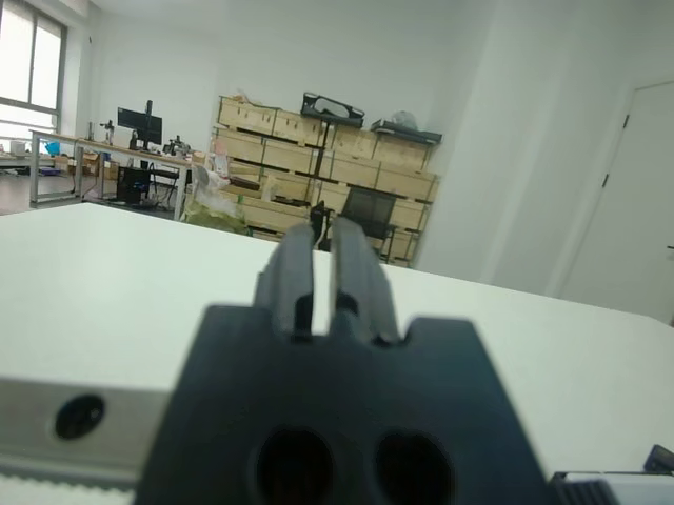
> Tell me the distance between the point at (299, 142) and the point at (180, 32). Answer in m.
2.62 m.
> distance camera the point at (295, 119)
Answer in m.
2.83 m.
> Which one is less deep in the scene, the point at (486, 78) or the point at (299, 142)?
The point at (486, 78).
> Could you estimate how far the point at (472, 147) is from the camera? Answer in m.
2.40 m.
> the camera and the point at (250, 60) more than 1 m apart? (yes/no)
Yes.
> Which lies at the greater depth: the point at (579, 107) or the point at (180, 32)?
The point at (180, 32).
